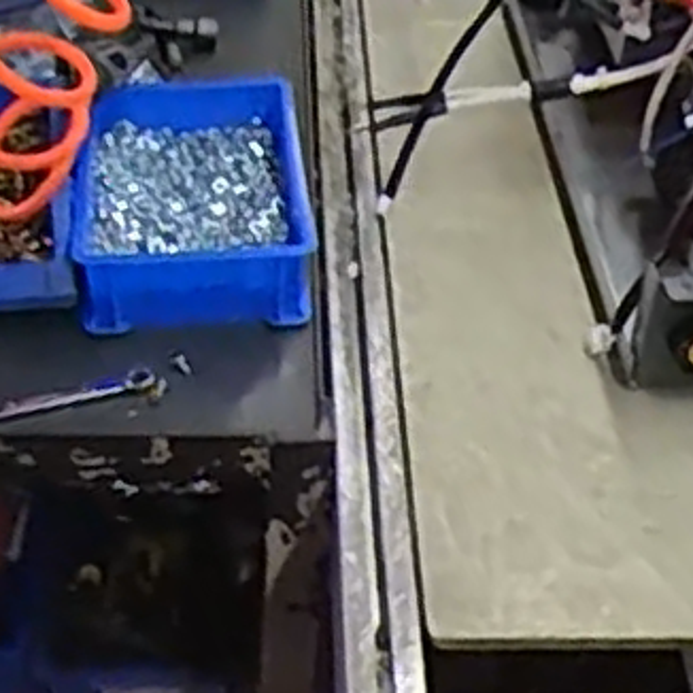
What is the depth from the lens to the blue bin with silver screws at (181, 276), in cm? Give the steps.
Opposite edges: (193, 81), (193, 325)
Actual size across the view ≈ 16.6 cm
Size in the image = 325 − 81 = 244 px
Focal length ≈ 1260 px
Depth = focal length × actual size / size in the image = 1260 × 16.6 / 244 = 85.7 cm
